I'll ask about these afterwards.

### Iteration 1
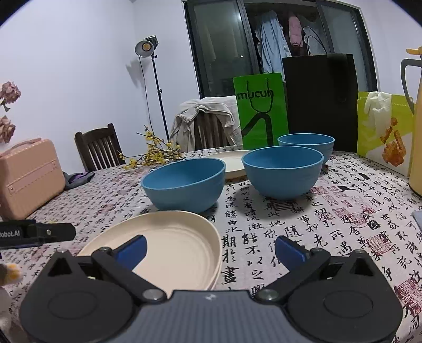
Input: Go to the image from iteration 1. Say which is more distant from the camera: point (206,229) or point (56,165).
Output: point (56,165)
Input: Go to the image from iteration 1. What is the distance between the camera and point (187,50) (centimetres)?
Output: about 173.7 centimetres

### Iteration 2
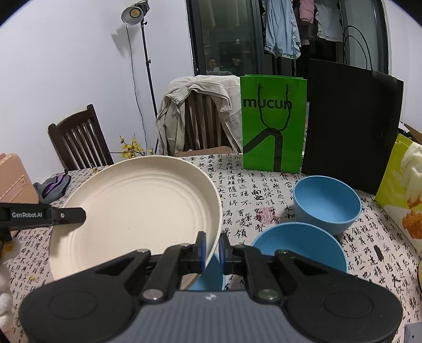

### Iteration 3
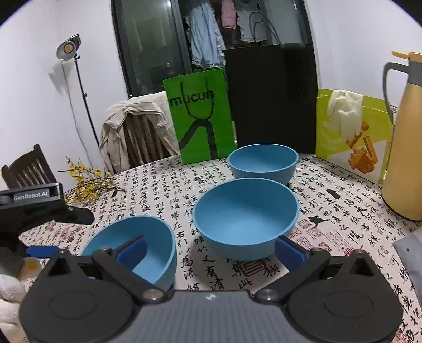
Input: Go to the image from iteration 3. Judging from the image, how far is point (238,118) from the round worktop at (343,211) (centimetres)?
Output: about 39.1 centimetres
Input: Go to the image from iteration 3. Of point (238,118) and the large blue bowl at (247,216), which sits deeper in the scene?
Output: point (238,118)

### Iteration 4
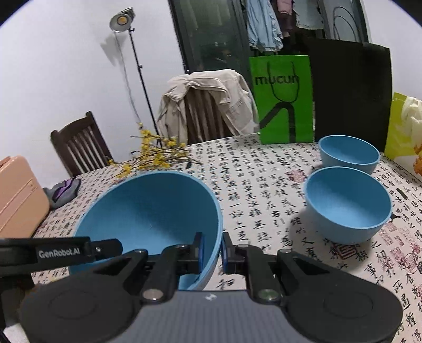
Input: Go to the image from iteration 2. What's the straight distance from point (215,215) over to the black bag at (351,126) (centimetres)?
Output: about 45.2 centimetres
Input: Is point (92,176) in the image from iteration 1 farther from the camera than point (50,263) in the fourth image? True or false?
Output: true

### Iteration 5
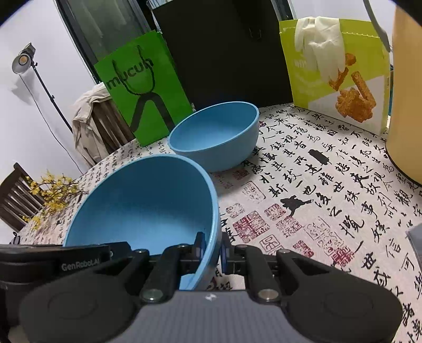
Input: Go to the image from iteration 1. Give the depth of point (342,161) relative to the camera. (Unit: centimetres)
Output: about 46.5 centimetres
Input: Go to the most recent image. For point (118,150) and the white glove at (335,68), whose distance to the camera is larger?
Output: point (118,150)
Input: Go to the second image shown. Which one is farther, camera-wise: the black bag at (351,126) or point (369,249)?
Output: the black bag at (351,126)
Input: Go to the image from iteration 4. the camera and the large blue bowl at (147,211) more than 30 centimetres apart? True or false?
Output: false
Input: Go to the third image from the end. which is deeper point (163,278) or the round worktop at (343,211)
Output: the round worktop at (343,211)
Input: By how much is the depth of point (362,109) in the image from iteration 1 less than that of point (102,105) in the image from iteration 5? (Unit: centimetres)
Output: 58.7 centimetres
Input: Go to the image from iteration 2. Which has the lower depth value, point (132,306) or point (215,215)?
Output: point (132,306)
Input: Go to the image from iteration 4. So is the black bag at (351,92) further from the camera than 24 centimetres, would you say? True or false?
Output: true
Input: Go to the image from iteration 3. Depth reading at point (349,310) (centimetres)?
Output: about 3.9 centimetres
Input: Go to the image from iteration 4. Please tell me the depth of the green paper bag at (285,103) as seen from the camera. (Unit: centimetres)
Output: about 50.8 centimetres
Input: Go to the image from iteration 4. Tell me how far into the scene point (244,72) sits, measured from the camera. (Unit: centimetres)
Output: about 177.8 centimetres
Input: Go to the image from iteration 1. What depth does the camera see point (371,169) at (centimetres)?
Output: about 38.7 centimetres
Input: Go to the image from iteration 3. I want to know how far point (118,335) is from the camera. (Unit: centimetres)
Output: about 3.5 centimetres
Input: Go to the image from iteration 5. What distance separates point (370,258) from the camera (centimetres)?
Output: about 14.5 centimetres
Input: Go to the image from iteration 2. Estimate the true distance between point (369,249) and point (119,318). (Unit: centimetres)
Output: about 45.2 centimetres
